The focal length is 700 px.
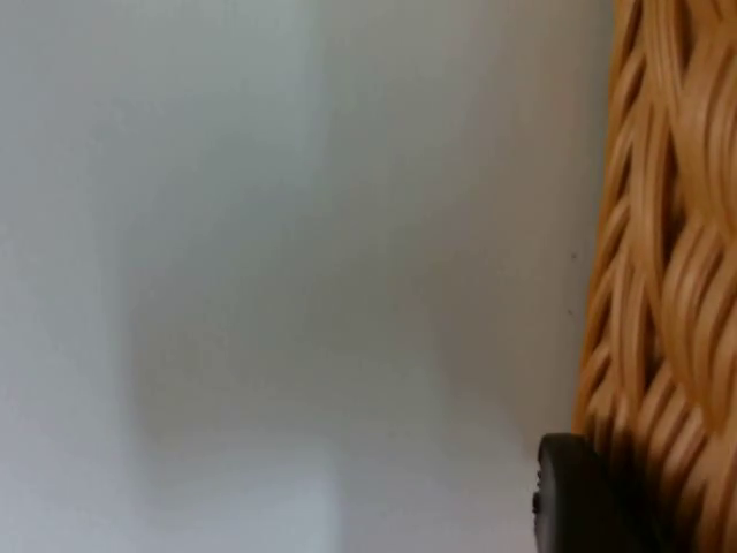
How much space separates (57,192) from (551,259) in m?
0.085

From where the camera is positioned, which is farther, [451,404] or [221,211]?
[451,404]

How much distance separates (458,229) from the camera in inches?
4.97

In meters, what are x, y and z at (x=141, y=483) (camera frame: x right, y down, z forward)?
(-0.039, 0.033, 0.119)

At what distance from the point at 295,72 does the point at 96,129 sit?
3.1 cm

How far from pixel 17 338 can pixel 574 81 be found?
101 mm

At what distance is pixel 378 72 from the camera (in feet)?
0.376

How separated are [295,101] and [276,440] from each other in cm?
5.8

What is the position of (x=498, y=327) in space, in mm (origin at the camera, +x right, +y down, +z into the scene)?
(24, 7, 134)

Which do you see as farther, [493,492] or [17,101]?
[493,492]

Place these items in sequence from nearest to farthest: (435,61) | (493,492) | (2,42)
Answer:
(2,42)
(435,61)
(493,492)

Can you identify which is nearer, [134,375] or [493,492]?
[134,375]

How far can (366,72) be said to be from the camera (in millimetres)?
114

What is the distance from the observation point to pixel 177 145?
107 mm

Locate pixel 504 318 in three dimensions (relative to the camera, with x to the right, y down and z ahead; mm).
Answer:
(25, 6, 134)

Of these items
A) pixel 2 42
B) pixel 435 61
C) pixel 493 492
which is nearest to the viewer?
pixel 2 42

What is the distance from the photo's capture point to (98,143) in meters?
0.104

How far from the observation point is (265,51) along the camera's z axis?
10.8 centimetres

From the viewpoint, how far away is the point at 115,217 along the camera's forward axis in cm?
10.7

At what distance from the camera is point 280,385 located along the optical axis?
0.123 metres

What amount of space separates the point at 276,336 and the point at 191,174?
3.0 cm

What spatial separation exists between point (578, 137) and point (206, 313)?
0.072m

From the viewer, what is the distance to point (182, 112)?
0.106m
